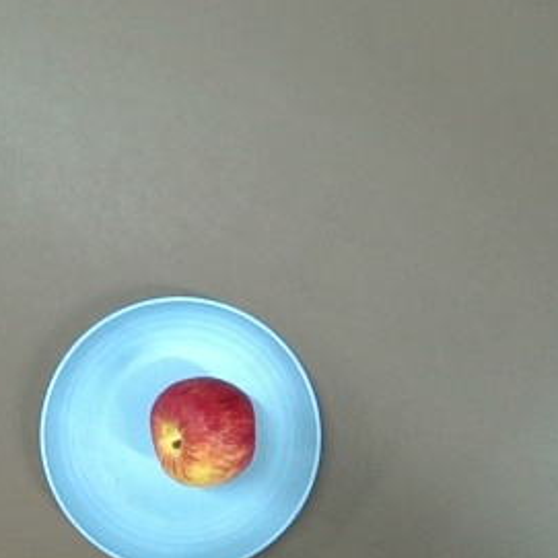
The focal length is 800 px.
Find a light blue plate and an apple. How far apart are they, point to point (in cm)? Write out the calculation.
Light blue plate: at (161, 526), depth ≈ 58.6 cm
Apple: at (202, 416), depth ≈ 51.6 cm
Gap across the image ≈ 9.0 cm
Depth gap = 58.6 - 51.6 = 7.0 cm
Total distance = √(gap across the image² + depth gap²) = √(9.0² + 7.0²) = 11.4 cm
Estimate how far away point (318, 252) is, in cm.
57.9
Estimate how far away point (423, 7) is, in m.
0.565
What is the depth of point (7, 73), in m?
0.587
